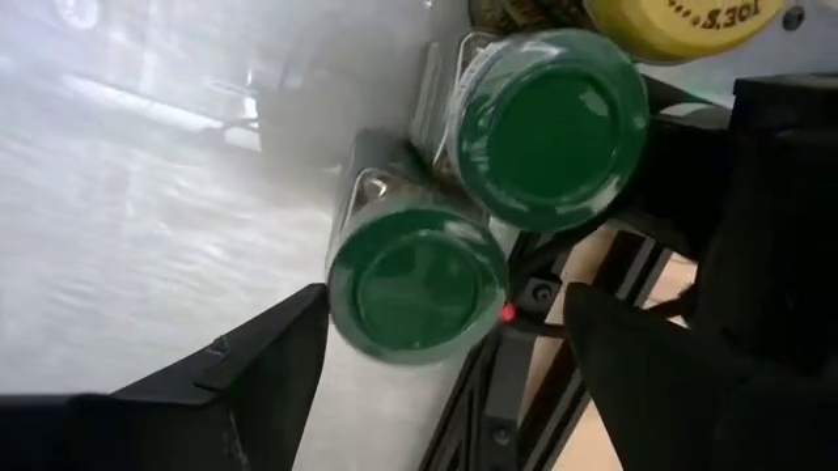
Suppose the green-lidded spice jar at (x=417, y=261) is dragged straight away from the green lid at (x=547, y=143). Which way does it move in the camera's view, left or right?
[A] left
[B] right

[A]

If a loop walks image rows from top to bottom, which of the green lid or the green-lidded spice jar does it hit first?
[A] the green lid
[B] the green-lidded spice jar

[A]

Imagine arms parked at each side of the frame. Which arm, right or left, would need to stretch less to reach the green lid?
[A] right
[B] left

[A]

